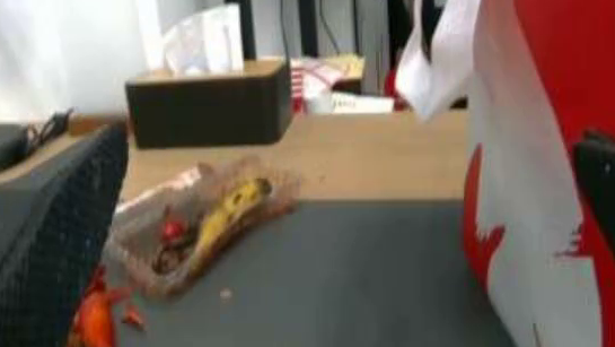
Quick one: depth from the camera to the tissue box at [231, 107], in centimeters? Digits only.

77.0

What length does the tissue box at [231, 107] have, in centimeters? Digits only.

23.5

